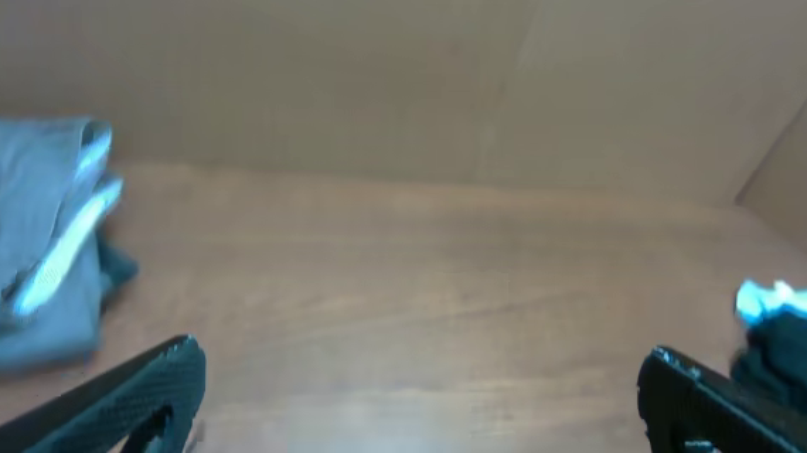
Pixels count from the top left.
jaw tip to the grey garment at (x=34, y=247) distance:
17.6in.
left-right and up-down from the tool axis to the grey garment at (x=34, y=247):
13.2in left / 5.4in down.
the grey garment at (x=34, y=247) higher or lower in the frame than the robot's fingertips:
Higher.
